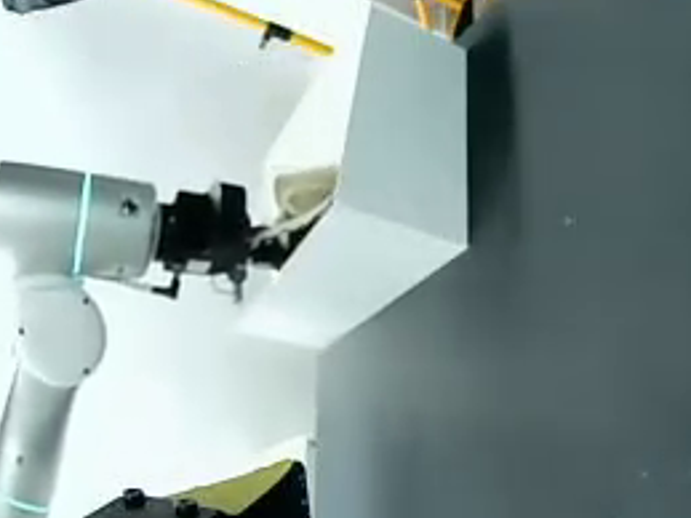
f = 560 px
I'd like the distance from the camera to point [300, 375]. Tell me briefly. About 64.7 inches from the camera.
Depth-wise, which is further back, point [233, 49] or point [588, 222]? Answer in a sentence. Point [233, 49] is further.
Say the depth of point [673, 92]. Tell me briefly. Depth: 13.3 inches.
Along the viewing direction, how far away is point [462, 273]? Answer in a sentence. I'd estimate 21.2 inches.
